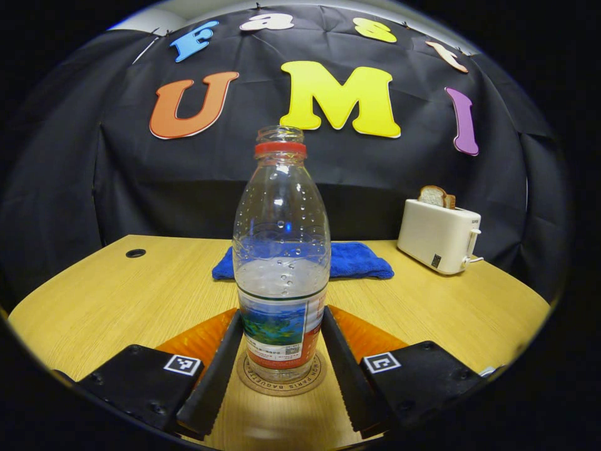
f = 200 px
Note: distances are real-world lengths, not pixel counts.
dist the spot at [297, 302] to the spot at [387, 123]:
50.8 centimetres
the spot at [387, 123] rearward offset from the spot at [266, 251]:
31.4 centimetres
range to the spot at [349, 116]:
40.1 centimetres
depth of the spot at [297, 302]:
9.4 centimetres
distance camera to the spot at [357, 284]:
29.2 centimetres
